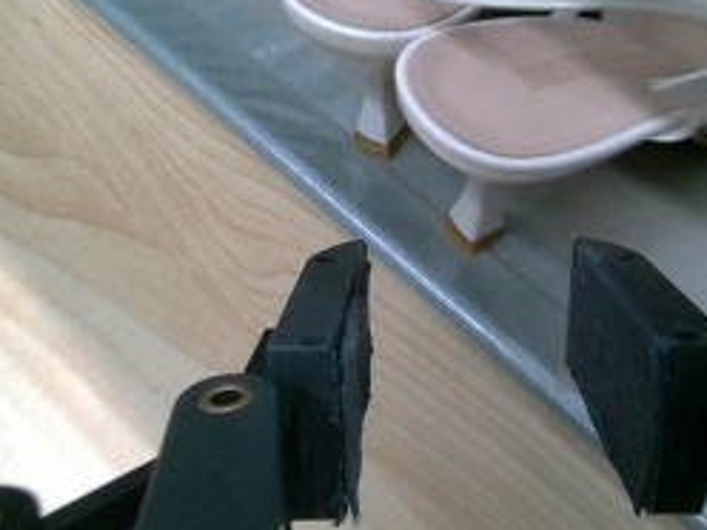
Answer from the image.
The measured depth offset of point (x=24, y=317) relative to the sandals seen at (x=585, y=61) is five centimetres.
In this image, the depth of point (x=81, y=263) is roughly twenty-two centimetres.
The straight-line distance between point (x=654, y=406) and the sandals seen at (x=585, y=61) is twelve centimetres.
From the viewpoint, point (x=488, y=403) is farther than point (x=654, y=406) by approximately eleven centimetres.
